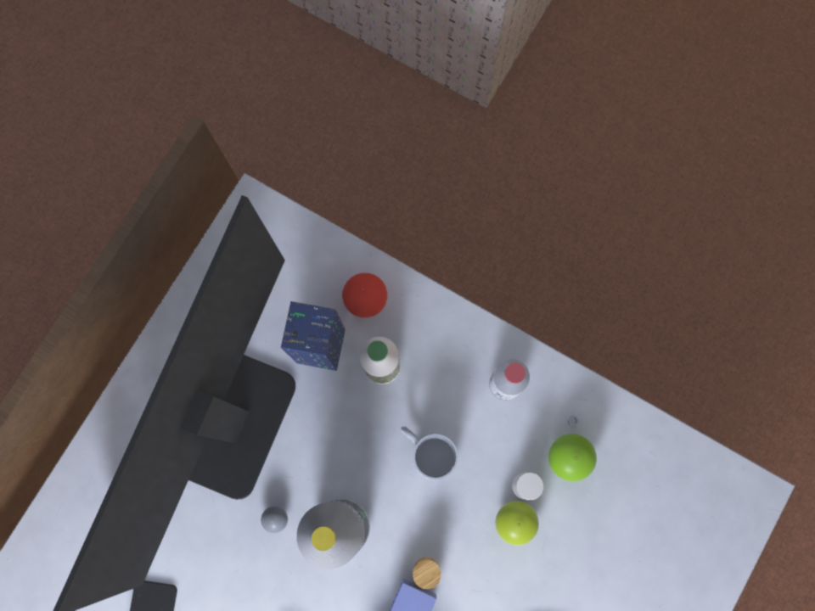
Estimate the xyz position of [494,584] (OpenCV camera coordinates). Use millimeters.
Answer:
(137, 440, 1459)

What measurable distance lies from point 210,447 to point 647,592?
2.401 ft

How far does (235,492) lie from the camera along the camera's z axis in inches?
58.27

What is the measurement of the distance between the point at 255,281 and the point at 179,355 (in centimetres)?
23.9

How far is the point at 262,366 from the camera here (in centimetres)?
151.8

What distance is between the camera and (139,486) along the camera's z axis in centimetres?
116.2

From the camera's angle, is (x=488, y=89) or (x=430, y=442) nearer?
(x=430, y=442)

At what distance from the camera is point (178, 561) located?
4.825 feet

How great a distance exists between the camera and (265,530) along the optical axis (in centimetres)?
147.8

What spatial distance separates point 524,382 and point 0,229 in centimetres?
153.8

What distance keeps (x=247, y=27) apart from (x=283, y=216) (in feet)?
3.380

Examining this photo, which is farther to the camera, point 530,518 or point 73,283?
point 73,283

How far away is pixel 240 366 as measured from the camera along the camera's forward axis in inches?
59.77

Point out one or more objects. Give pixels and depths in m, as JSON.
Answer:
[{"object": "box", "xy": [313, 335], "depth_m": 1.349}, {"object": "bottle", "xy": [333, 533], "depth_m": 1.174}]

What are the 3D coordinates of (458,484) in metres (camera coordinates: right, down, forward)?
(0.081, 0.288, 1.489)

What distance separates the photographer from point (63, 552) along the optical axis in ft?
4.839

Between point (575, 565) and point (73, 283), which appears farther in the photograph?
point (73, 283)

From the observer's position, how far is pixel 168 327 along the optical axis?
5.059ft
